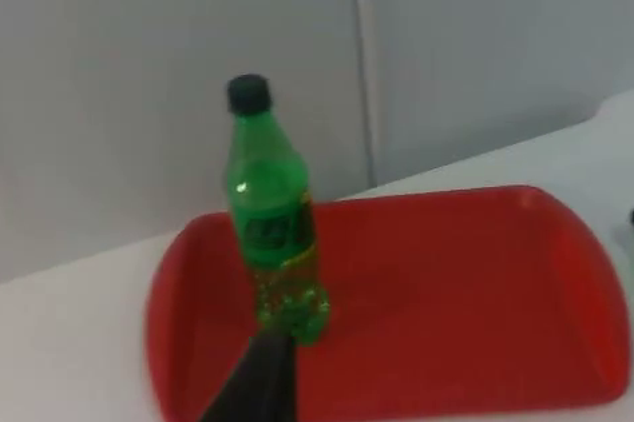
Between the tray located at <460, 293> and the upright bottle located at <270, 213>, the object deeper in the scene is the tray.
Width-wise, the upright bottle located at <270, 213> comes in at 5.9 centimeters.
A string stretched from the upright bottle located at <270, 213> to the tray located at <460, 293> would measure 21.1 centimeters.
